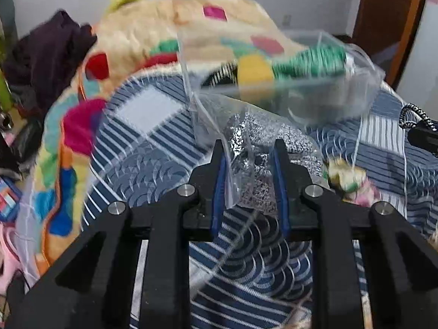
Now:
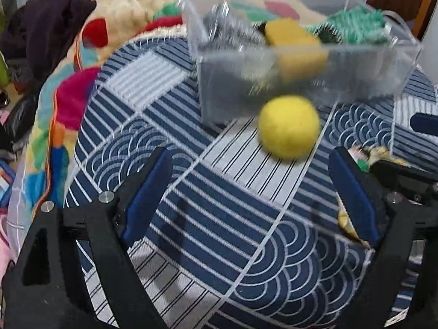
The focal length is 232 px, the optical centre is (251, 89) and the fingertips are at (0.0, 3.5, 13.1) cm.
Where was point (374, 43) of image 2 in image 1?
[332, 75]
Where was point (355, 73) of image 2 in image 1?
[320, 101]
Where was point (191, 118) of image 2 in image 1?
[187, 141]
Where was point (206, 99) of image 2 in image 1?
[197, 124]
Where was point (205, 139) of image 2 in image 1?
[198, 156]
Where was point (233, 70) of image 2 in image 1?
[217, 102]
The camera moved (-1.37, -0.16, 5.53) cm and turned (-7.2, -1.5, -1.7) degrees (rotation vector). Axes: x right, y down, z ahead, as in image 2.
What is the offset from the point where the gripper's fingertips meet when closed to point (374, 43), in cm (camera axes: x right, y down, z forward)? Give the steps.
Same point in image 1: (332, 75)
Lens distortion: too large to triangulate
Depth by eye ~ 19.0 cm
Right of the camera ~ 11.3 cm
Down from the camera ~ -4.2 cm
From the fingertips = (right, down, depth) - fingertips = (11.3, -4.2, 19.0) - (0.0, 3.5, 13.1) = (11.3, -7.7, 5.9) cm
Is that point where the fingertips would close? no
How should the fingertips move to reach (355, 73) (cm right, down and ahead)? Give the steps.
Same point in image 1: (320, 101)
Lens distortion: too large to triangulate
Depth by eye ~ 20.5 cm
Right of the camera ~ 9.9 cm
Down from the camera ~ -1.4 cm
From the fingertips = (right, down, depth) - fingertips = (9.9, -1.4, 20.5) - (0.0, 3.5, 13.1) = (9.9, -4.9, 7.4) cm
Is that point where the fingertips would close? no
